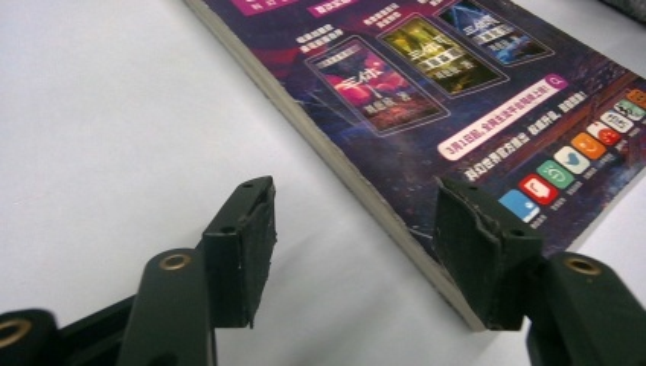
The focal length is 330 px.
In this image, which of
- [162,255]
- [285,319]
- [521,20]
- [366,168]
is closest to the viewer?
[162,255]

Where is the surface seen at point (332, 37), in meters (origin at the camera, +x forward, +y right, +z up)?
(0.177, 0.005, 0.078)

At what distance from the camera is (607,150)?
0.497 feet

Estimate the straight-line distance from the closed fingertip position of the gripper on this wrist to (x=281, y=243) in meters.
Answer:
0.029

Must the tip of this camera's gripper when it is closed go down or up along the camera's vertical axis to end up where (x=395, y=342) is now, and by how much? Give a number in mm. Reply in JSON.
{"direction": "down", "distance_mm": 44}

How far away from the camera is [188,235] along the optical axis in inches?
4.67

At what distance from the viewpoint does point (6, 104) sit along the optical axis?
0.143 m

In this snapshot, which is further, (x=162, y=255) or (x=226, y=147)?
(x=226, y=147)

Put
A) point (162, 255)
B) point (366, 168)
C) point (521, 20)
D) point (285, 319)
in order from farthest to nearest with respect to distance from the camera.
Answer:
1. point (521, 20)
2. point (366, 168)
3. point (285, 319)
4. point (162, 255)

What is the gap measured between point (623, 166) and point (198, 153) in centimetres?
18.7

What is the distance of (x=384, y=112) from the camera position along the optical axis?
0.492 feet

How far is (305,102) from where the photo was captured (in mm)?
145

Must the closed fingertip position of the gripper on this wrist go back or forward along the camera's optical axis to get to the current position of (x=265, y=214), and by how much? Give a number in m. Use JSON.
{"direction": "back", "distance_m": 0.026}

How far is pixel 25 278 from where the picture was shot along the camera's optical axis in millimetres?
106

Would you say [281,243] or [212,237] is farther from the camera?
[281,243]

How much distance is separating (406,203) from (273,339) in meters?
0.065

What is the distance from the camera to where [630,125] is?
0.533 feet

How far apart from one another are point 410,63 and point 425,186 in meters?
0.077

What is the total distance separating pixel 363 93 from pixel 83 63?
137 millimetres

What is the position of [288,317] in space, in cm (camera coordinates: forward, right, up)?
(10.7, -1.1, -4.3)

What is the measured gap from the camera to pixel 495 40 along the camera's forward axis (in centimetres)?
19.2

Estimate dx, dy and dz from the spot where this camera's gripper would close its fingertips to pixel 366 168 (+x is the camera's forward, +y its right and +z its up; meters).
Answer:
(0.017, 0.007, 0.013)

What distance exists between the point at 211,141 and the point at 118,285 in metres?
0.065

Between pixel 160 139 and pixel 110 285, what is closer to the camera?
pixel 110 285

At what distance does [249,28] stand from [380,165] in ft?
0.337

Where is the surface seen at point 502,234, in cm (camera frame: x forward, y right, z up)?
(6.8, 3.7, -1.1)

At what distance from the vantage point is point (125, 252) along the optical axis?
0.372 feet
